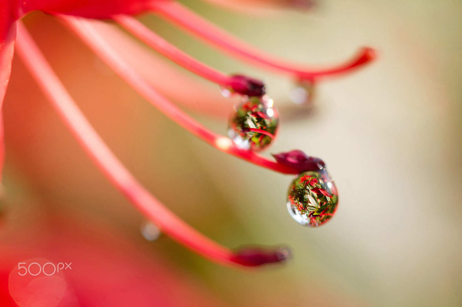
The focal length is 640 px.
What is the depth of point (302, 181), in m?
0.028
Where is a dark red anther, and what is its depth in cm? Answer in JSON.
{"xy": [262, 256], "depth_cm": 3.1}
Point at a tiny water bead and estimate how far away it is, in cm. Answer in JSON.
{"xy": [312, 198], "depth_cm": 2.7}
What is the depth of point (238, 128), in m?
0.030
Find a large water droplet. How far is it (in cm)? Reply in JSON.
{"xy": [253, 123], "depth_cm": 2.9}
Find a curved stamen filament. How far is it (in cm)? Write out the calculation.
Location: (116, 167)
Edge pixels: (16, 39), (227, 264)
Size in the image = sqrt((227 - 16)**2 + (264 - 39)**2) = 308 px
Physical size ~ 1.7 cm
Depth = focal length * physical size / size in the image = 640 * 1.7 / 308 = 3.5 cm
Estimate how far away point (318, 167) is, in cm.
2.7
